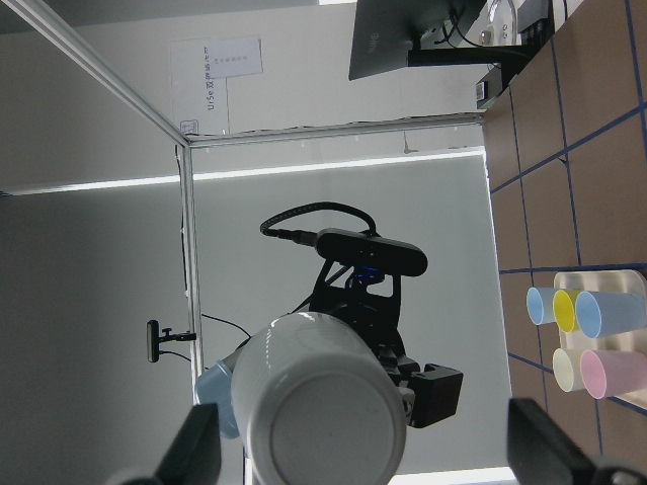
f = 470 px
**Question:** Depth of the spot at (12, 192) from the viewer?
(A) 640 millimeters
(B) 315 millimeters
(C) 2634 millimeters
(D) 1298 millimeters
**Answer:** C

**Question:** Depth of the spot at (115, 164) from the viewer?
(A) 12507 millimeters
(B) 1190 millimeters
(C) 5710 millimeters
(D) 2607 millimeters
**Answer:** D

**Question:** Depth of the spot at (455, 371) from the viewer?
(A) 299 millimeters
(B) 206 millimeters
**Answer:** A

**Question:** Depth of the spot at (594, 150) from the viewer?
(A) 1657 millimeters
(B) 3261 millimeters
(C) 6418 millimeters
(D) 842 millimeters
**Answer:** D

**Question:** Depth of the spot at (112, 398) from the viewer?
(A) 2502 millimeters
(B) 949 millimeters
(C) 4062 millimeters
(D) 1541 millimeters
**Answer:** A

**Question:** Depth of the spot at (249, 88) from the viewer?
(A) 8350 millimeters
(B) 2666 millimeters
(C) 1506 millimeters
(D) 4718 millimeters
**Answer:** B

